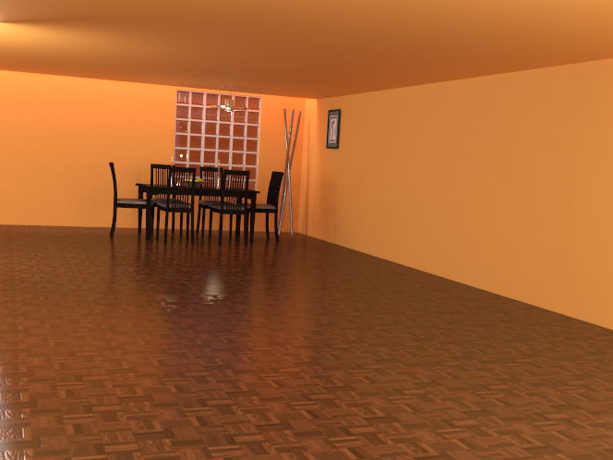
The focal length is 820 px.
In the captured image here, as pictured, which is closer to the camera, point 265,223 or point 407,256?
point 407,256

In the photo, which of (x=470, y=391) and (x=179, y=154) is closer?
(x=470, y=391)

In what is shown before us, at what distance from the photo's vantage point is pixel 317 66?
6.70m

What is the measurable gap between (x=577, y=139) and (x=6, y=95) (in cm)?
665

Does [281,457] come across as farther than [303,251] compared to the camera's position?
No

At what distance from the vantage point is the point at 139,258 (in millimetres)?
7306

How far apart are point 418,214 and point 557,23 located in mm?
3609

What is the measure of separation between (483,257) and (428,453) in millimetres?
4015

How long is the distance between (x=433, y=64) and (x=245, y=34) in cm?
157

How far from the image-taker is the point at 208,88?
9.65 meters

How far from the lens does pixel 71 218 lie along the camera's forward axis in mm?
9856

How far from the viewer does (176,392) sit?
3264mm

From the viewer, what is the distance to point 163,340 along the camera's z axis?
4.16m

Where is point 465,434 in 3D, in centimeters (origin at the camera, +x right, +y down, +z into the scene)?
(57, 74, 291)

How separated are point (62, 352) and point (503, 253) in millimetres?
3639

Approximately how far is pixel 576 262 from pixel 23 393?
3723 mm

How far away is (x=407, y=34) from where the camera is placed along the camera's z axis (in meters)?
4.81

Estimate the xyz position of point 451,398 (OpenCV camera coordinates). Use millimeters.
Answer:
(604, 700, 3363)

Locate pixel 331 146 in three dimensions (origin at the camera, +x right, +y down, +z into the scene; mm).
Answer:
(303, -988, 9711)

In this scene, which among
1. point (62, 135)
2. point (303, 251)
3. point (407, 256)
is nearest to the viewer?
point (407, 256)

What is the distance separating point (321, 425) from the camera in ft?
9.64

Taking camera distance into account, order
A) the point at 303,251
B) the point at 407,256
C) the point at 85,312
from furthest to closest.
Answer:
1. the point at 303,251
2. the point at 407,256
3. the point at 85,312

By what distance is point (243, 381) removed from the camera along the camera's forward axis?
3.46 metres
